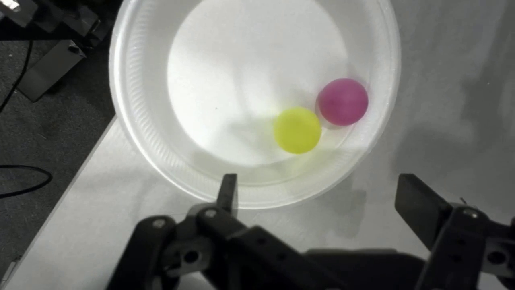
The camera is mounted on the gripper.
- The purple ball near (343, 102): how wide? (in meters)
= 0.041
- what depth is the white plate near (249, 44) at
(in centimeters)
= 23.9
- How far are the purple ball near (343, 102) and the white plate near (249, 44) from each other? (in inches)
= 3.5
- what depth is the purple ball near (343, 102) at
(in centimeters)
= 23.9
